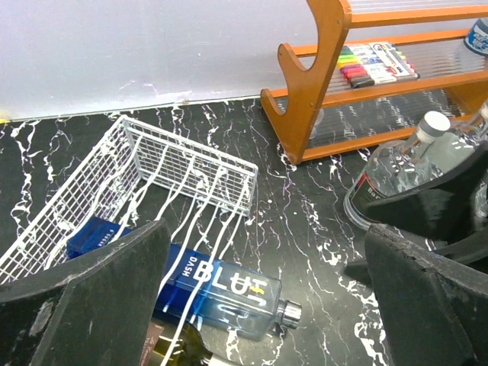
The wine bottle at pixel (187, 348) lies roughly 308mm from the fingertips.
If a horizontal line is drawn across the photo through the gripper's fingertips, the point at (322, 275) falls below it.
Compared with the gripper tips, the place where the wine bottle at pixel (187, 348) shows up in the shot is lower.
